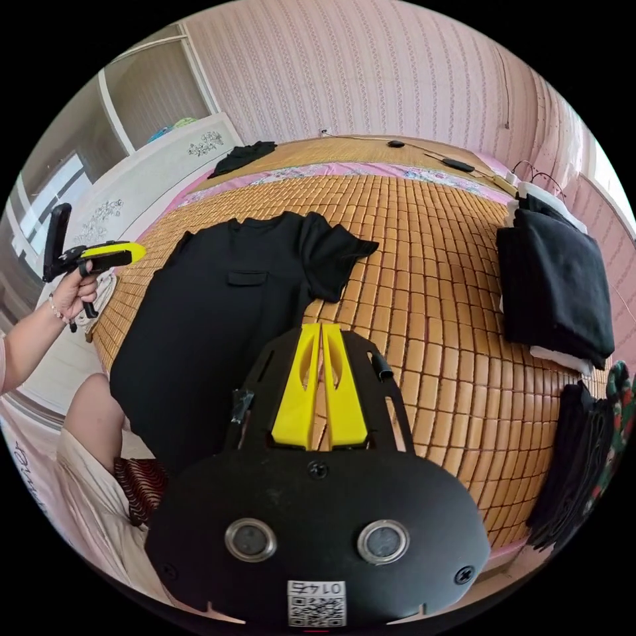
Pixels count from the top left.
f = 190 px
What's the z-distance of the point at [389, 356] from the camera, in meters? Maybe 0.188 m.
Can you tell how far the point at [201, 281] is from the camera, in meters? 0.311 m.
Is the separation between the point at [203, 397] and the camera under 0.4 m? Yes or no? Yes
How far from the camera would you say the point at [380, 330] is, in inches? Close to 8.0 in.
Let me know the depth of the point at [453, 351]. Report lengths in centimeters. It's roughly 17.4 cm from the lens.
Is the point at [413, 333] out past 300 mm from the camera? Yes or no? No
